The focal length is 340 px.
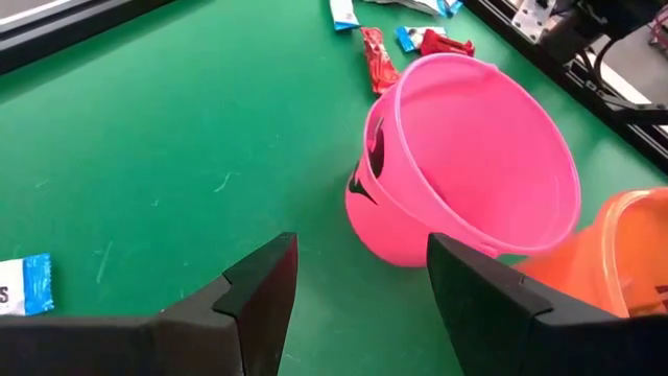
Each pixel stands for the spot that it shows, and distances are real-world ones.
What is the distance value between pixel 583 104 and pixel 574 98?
0.018 m

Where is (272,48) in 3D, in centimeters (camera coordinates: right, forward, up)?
(-6.3, 33.8, 14.3)

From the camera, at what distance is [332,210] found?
287mm

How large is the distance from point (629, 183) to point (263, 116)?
1.696ft

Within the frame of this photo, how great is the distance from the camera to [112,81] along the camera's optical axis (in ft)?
0.863

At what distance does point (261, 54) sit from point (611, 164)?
0.501 meters

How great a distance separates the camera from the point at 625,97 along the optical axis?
565mm

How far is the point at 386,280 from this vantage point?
27.8cm

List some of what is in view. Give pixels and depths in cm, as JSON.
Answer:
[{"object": "pink bucket", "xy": [470, 168], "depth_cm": 30.8}]

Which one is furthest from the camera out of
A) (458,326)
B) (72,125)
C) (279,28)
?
(279,28)

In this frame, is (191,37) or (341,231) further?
(191,37)

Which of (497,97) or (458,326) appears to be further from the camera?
(497,97)

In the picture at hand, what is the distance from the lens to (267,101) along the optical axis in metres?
0.309

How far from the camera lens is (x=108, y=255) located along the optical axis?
215 millimetres

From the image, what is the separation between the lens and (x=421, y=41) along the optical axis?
0.413 m

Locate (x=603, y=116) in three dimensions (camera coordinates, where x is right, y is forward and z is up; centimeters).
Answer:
(41.3, 51.6, 11.6)

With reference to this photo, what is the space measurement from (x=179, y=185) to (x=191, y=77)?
103 mm

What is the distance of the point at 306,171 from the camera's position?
294mm
